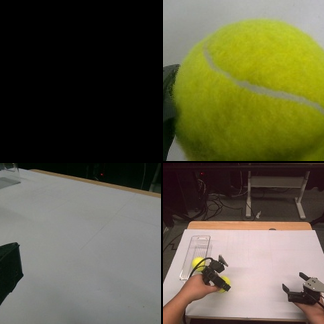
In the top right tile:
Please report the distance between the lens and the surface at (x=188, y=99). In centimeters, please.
About 6.2 centimeters.
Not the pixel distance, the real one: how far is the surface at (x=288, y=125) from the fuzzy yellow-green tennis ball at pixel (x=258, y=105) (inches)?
About 0.4 inches.
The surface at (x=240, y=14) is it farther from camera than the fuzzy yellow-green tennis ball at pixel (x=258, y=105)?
Yes.
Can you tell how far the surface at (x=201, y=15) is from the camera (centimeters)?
About 15.0 centimeters.
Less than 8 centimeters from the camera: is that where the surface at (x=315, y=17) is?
No.
